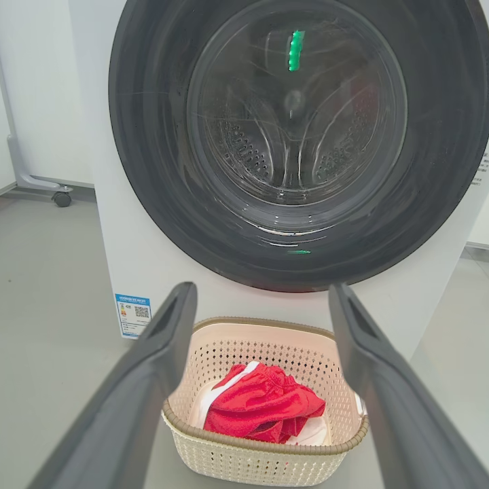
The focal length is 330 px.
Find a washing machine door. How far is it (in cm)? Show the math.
Pixel: (445, 136)
Edge pixels: (116, 146), (485, 146)
Size in the image = 485 - 116 = 369 px
Actual size ~ 45.0 cm
Distance = focal length * actual size / size in the image = 330 * 45.0 / 369 = 40.2 cm
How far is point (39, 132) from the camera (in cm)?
103.5
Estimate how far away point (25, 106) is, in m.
0.99
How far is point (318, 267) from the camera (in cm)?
48.3
